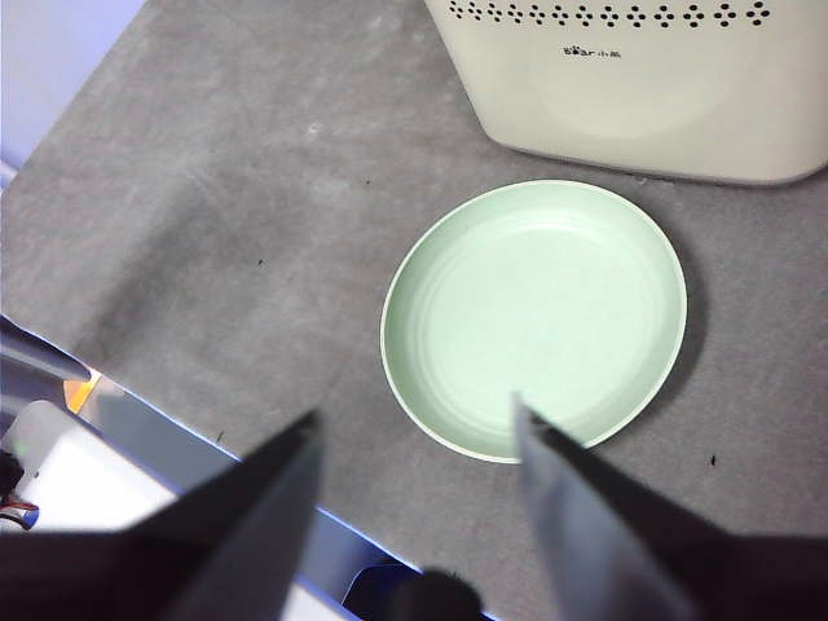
Question: Should you shift left or right to be lined up with the toaster seen at 700,89?
Answer: right

Question: Should you shift left or right to be lined up with the mint-green plate seen at 545,294?
Answer: right

Question: Which direction, up or down in its own view, must the hand go to point right at the toaster seen at 700,89?
Answer: Move the hand up.

Question: What advance is still needed to bring the fingertips level with the toaster seen at 700,89 (cm)? Round it.
Answer: 21 centimetres forward.

